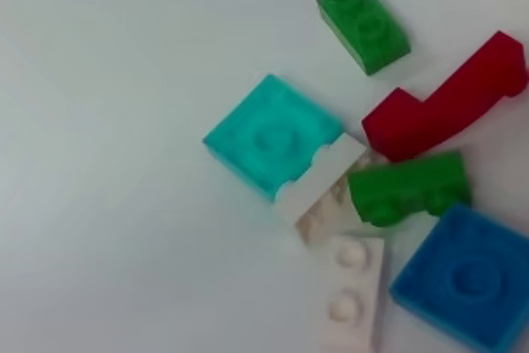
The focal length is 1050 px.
Tell me the distance from the camera to the cyan block at (x=280, y=131). Tell me briefly.
=> Depth: 33.0 cm.
Give me the width of the cyan block at (x=280, y=131), please. Tell me briefly.
=> About 3.2 cm, judging by the image.
